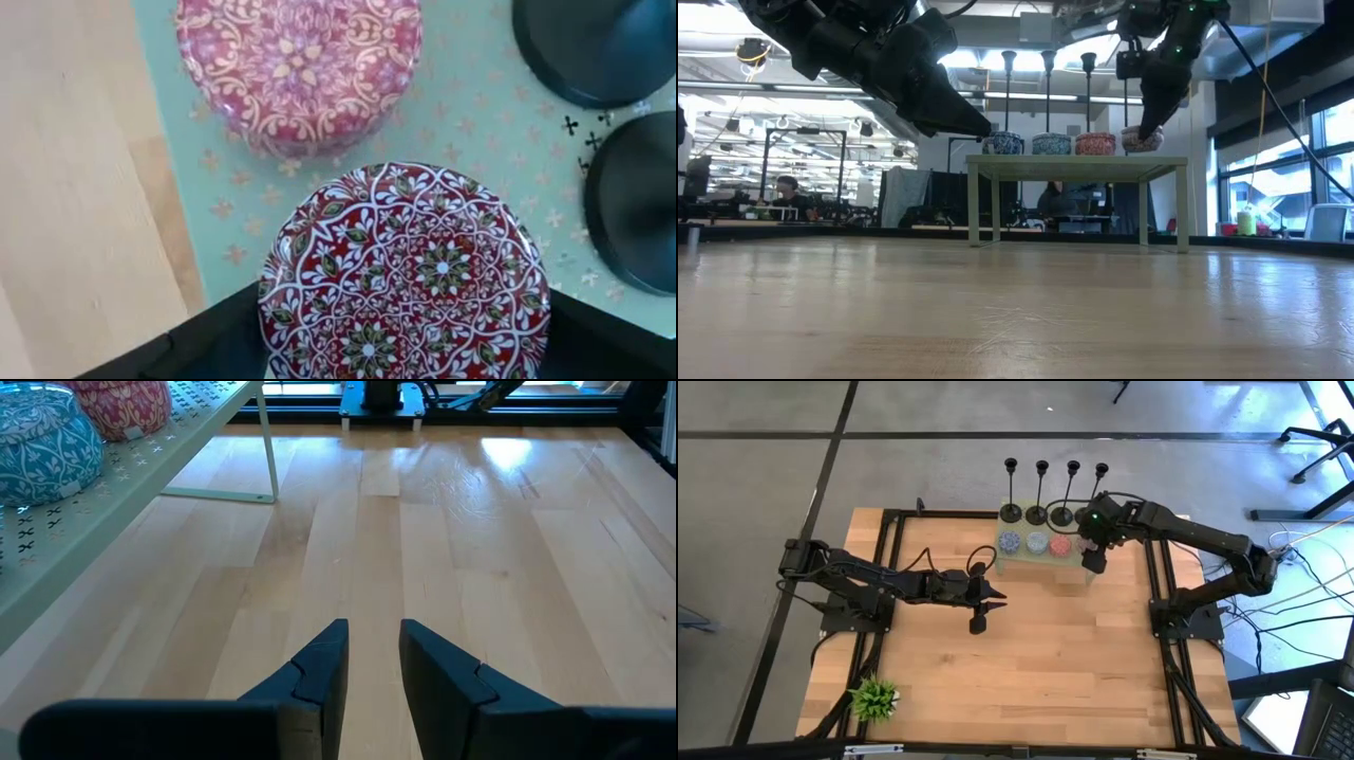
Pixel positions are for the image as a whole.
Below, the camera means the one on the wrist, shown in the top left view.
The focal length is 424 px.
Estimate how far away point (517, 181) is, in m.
0.153
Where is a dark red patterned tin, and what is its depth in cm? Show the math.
Position in the image: (405, 309)
Edges: (266, 341), (545, 275)
Size in pixels = sqrt((545 - 266)^2 + (341 - 275)^2) = 287 px
Physical size ≈ 5.8 cm
Distance from the camera = focal length * physical size / size in pixels = 424 * 5.8 / 287 = 8.6 cm
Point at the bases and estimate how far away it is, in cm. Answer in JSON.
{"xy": [666, 203], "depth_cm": 14.5}
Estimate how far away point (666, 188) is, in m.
0.145
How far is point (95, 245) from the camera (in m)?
0.256
